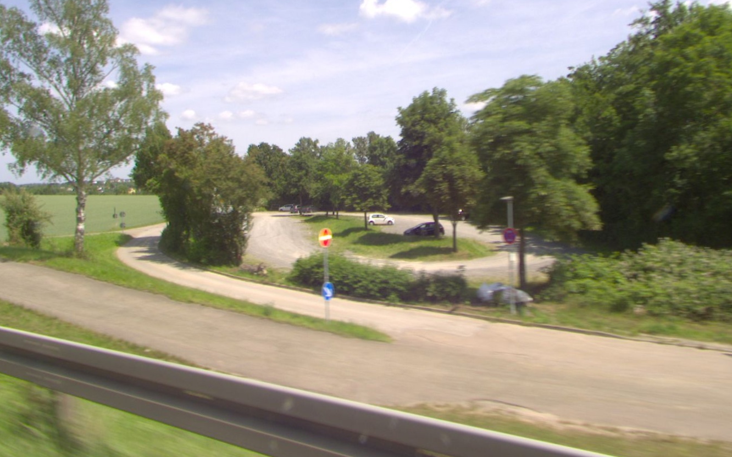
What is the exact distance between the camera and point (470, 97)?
2261cm

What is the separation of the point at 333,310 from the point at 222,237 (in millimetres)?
15396

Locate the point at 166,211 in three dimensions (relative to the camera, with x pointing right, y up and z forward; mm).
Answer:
(-16342, 1372, 44230)

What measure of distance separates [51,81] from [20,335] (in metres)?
17.3

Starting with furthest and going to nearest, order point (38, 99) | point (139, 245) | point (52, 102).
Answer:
point (139, 245)
point (38, 99)
point (52, 102)

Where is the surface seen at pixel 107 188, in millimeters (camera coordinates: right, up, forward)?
(-14160, 2113, 29591)

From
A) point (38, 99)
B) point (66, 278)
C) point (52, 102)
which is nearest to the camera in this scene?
point (66, 278)

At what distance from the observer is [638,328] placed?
705 inches

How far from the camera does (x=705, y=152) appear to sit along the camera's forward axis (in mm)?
28091

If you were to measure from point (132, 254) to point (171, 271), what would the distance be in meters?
11.4

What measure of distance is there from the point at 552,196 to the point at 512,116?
11.3 feet

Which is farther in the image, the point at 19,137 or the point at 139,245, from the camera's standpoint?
the point at 139,245

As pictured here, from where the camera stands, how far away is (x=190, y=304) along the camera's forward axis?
63.7 feet

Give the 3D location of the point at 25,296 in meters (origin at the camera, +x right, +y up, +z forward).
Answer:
(-12.27, -2.36, 19.56)

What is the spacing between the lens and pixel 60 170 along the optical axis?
94.1 ft

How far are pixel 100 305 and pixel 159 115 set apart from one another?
1499 centimetres

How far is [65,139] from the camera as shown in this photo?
2529cm

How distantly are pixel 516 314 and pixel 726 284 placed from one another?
7163mm

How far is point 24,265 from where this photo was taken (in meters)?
25.7

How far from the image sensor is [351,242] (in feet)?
162

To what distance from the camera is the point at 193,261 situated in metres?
37.2

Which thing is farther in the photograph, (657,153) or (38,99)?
(657,153)

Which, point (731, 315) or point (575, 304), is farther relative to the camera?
point (575, 304)
